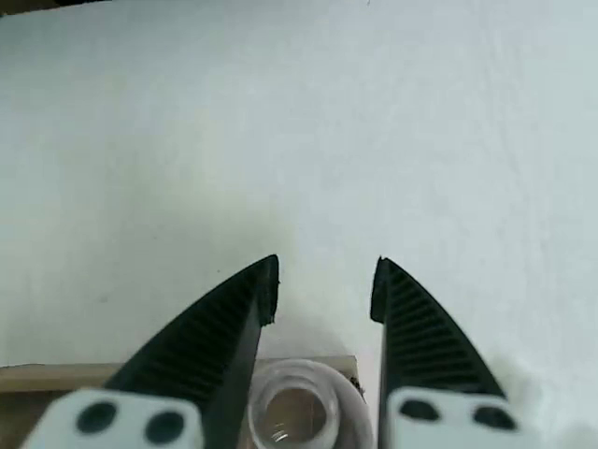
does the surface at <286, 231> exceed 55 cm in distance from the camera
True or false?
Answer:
False.
